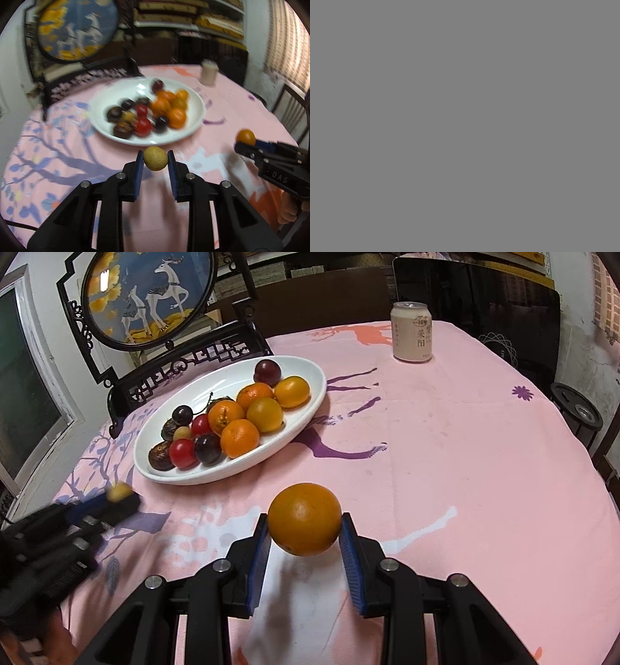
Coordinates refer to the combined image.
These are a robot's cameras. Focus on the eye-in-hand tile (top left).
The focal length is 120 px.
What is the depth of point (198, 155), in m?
0.187
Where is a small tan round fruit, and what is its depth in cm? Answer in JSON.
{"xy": [155, 158], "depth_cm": 10.8}
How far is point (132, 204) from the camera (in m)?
0.128
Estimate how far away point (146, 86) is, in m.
0.348
